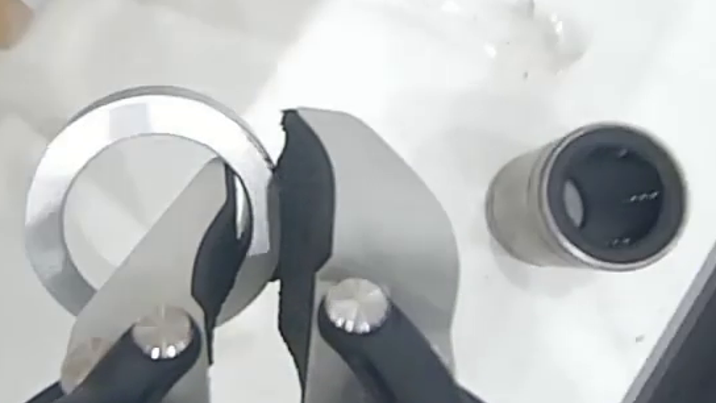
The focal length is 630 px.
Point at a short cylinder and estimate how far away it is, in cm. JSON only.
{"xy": [587, 199], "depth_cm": 24.9}
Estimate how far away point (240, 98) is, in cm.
29.7
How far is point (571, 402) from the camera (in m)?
0.27
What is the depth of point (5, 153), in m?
0.30
